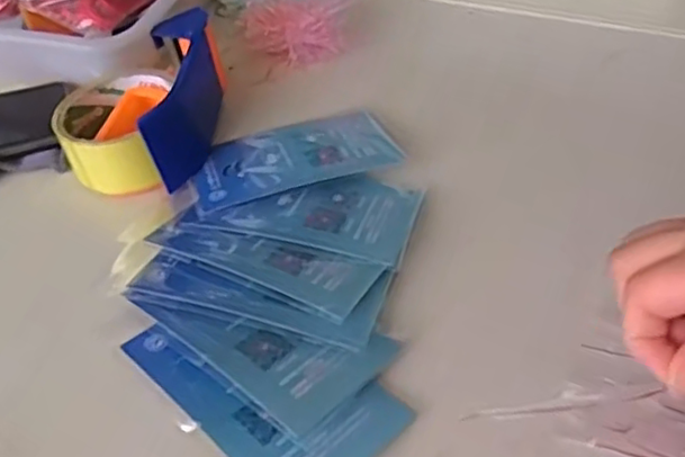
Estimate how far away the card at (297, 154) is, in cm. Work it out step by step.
Edge pixels: (193, 184), (388, 133)
Actual span ≈ 13.7 cm
Apparent span = √((388 − 193)² + (184 − 133)²) = 202 px
Focal length ≈ 710 px
Depth = focal length × actual span / apparent span = 710 × 13.7 / 202 = 48.2 cm
